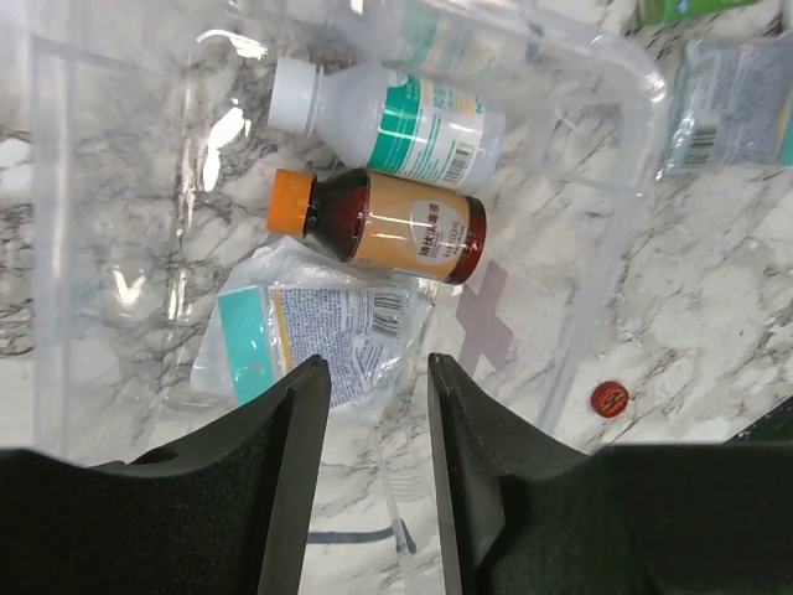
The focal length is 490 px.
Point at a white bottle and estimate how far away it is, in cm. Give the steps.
Position in the image: (392, 123)
Edges: (273, 93), (501, 147)
Span in pixels = sqrt((501 - 273)**2 + (147 - 93)**2) = 234 px
True span ~ 9.8 cm
Depth = focal length * true span / span in pixels = 490 * 9.8 / 234 = 20.5 cm
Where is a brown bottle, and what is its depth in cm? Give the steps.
Position in the image: (376, 220)
Edges: (272, 200), (484, 240)
Span in pixels = sqrt((484 - 272)**2 + (240 - 200)**2) = 216 px
True span ~ 9.7 cm
Depth = focal length * true span / span in pixels = 490 * 9.7 / 216 = 22.0 cm
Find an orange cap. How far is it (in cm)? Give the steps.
Position in the image: (288, 216)
Edges: (284, 234), (295, 171)
Span in pixels = sqrt((295 - 284)**2 + (234 - 171)**2) = 64 px
True span ~ 2.8 cm
Depth = focal length * true span / span in pixels = 490 * 2.8 / 64 = 21.4 cm
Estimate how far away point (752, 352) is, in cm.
35.8
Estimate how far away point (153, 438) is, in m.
0.28
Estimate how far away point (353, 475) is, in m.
0.32
